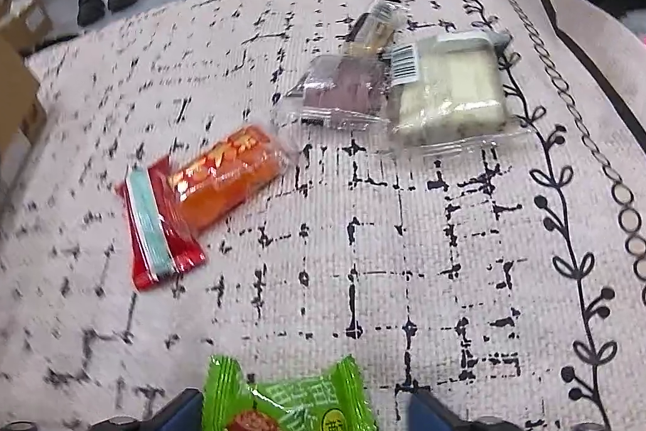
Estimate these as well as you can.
Q: Looking at this photo's reflection in a mirror, which side of the picture is the patterned cloth seen at column 601, row 266 on, left or right?
A: right
B: left
A: B
Q: With the camera held level facing south, which way from centre lies the patterned cloth seen at column 601, row 266, west or east?
A: east
B: west
A: B
